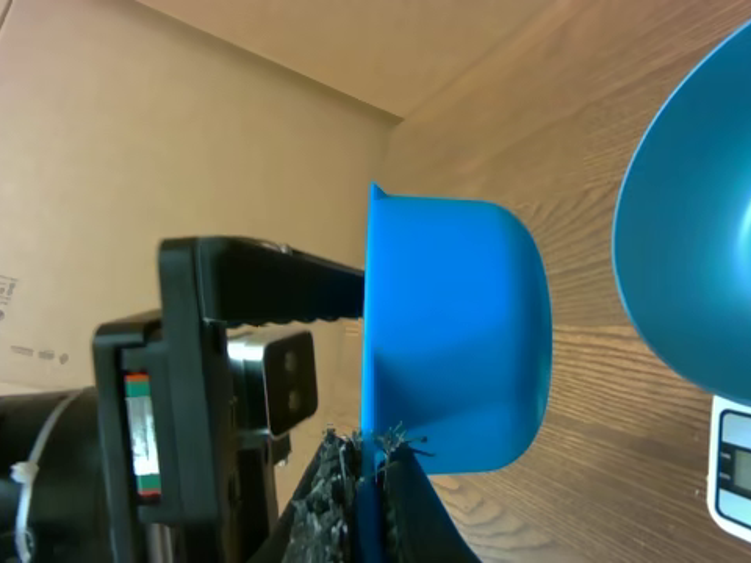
Relative to the camera, the small blue scoop at pixel x=454, y=338 sits at a depth of 4 inches.
